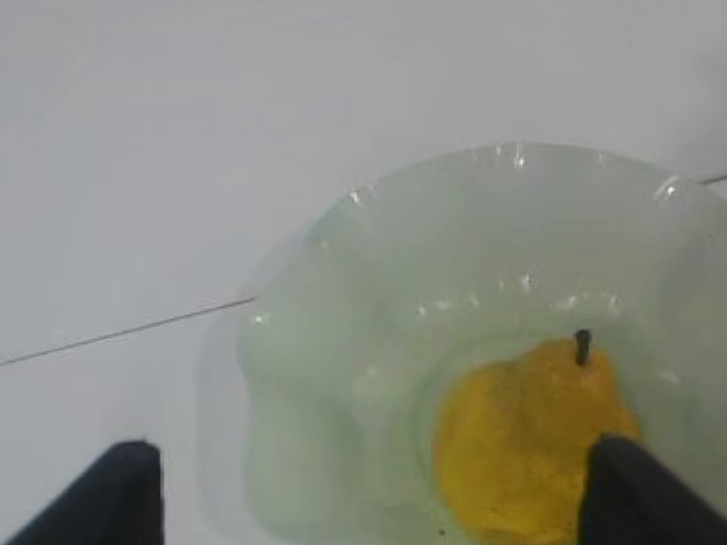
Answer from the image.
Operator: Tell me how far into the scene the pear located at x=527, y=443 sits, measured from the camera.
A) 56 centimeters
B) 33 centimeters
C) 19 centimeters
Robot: B) 33 centimeters
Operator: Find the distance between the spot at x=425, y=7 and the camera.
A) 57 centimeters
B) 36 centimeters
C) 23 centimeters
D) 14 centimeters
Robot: A) 57 centimeters
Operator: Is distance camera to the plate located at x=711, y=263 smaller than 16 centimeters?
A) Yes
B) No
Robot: B) No
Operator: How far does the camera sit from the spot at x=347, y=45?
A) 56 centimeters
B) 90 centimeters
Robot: A) 56 centimeters
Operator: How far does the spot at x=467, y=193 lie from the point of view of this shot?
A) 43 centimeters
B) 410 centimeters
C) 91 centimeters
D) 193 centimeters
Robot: A) 43 centimeters
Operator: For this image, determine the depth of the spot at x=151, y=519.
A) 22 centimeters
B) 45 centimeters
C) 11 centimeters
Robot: C) 11 centimeters
